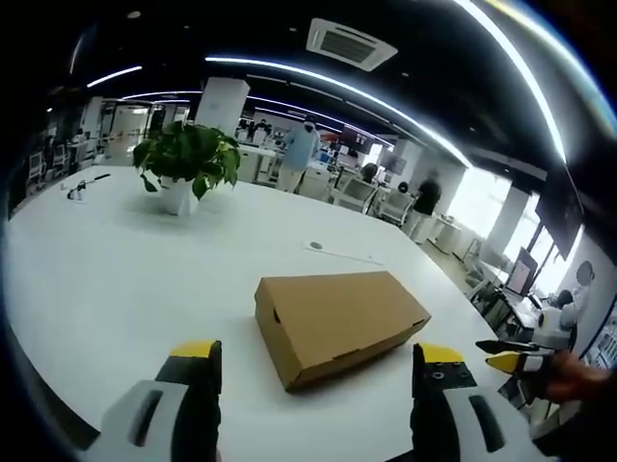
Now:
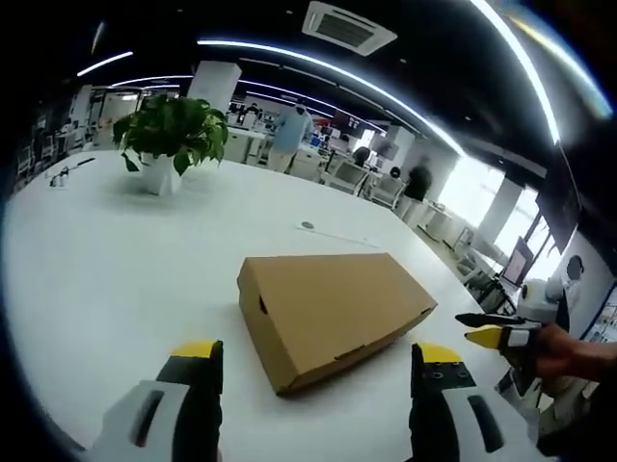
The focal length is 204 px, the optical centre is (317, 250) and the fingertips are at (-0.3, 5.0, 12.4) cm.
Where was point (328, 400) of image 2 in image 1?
[332, 397]
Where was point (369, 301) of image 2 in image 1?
[367, 314]
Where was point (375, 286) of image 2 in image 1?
[373, 301]
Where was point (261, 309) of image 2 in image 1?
[275, 319]
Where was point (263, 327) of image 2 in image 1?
[277, 336]
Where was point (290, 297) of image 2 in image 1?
[299, 310]
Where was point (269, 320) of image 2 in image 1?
[282, 328]
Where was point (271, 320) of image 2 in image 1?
[283, 329]
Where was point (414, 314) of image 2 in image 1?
[407, 325]
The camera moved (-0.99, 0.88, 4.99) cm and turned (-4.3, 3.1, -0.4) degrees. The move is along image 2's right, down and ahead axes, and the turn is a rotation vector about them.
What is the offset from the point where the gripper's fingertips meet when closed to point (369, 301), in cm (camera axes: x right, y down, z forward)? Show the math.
Same point in image 1: (367, 314)
Lens distortion: small
Corrected for the turn = (367, 314) rotated by (4.3, -3.1, 0.4) degrees = (354, 297)
Parallax in x = 354 - 369 = -15 px
Pixels from centre = 354 - 317 = 37 px
Depth = (focal length * move right - pixels from centre * move ahead) / parallax = (204 * (-0.99) - 37 * 4.99) / (-15) = (-201.96 - 184.63) / (-15) = -386.59 / (-15) = 25.8 cm
Right of the camera ≈ 6.9 cm
Down from the camera ≈ 6.8 cm
Offset = (right, down, depth) - fingertips = (6.9, 6.8, 25.8) - (-0.3, 5.0, 12.4) = (7.2, 1.8, 13.4) cm
Would the fingertips close on that exact spot? no
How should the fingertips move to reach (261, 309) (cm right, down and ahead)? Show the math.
Same point in image 1: (275, 319)
Lens distortion: small
Corrected for the turn = (275, 319) rotated by (4.3, -3.1, 0.4) degrees = (264, 303)
Parallax in y = 303 - 309 = -6 px, too small to triangulate
Depth ≈ 20.2 cm
Right of the camera ≈ -5.9 cm
Down from the camera ≈ 6.2 cm
Offset = (right, down, depth) - fingertips = (-5.9, 6.2, 20.2) - (-0.3, 5.0, 12.4) = (-5.6, 1.2, 7.8) cm
Would the fingertips close on that exact spot? no
